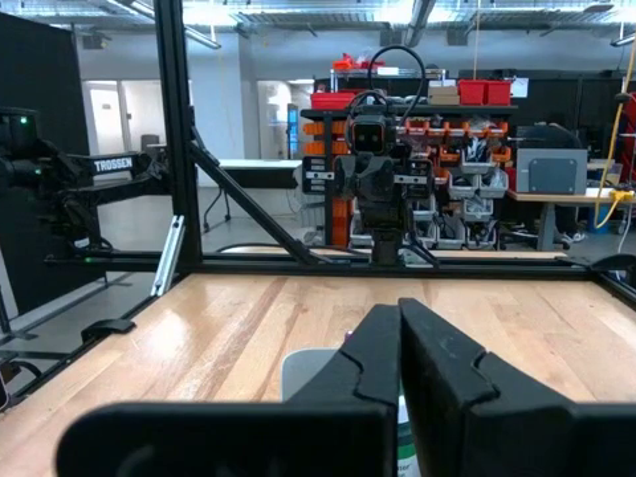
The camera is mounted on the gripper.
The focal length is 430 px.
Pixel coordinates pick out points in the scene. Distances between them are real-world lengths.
the spot at (61, 94) ↔ the spot at (387, 323) distance = 337 cm
depth at the spot at (608, 305) = 61 cm
the spot at (7, 298)-the spot at (104, 92) closer to camera = the spot at (7, 298)
proximity winner the spot at (387, 323) vs the spot at (76, 183) = the spot at (387, 323)
the spot at (61, 94) depth estimate = 289 cm
